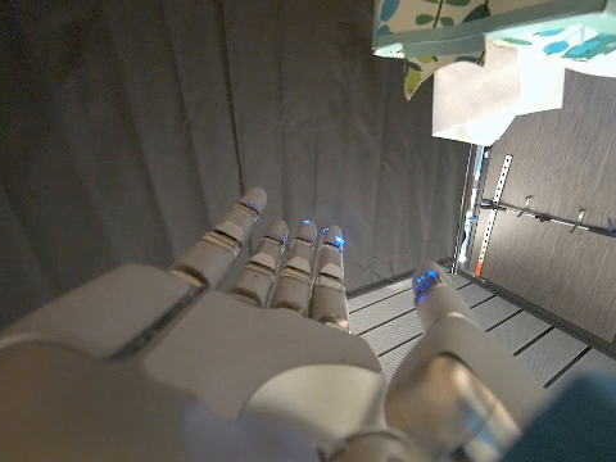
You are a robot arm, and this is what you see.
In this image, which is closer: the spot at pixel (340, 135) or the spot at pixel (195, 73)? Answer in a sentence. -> The spot at pixel (195, 73) is closer.
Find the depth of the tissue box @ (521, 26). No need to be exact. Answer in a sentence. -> That's 4 inches.
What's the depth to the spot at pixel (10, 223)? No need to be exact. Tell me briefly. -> Roughly 21 inches from the viewpoint.
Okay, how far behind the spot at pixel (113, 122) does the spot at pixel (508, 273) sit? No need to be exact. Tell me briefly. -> About 53 inches further away.
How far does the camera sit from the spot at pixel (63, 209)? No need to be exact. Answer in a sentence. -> I'd say 22 inches.
